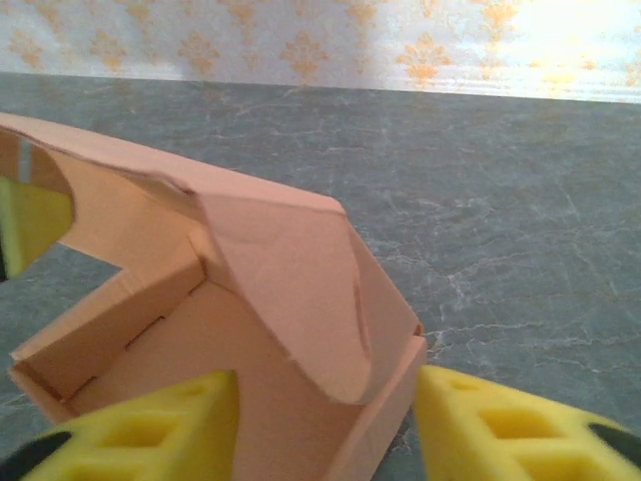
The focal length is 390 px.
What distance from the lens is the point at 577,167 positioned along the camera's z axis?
32.8 centimetres

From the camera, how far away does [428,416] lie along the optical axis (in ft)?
0.276

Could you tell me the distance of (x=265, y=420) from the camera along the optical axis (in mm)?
179

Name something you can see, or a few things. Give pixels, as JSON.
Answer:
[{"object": "box", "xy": [280, 271]}]

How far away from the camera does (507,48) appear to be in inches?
16.32

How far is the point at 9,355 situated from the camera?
21.9 centimetres

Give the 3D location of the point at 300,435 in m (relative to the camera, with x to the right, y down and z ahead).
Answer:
(-0.010, 0.088, 0.173)

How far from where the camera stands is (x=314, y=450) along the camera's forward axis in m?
0.168

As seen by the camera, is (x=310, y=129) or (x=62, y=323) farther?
(x=310, y=129)

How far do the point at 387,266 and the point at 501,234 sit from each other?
8.6cm

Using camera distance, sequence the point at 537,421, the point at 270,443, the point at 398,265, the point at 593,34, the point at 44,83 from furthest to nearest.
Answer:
the point at 44,83 > the point at 593,34 > the point at 398,265 > the point at 270,443 > the point at 537,421

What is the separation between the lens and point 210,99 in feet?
1.576

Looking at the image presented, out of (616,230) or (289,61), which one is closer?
(616,230)

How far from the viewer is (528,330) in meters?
0.213

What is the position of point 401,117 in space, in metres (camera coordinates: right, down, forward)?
(0.081, -0.127, 0.415)

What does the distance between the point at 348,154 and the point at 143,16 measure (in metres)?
0.350

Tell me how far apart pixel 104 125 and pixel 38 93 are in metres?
0.179

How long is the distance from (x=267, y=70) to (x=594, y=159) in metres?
0.375
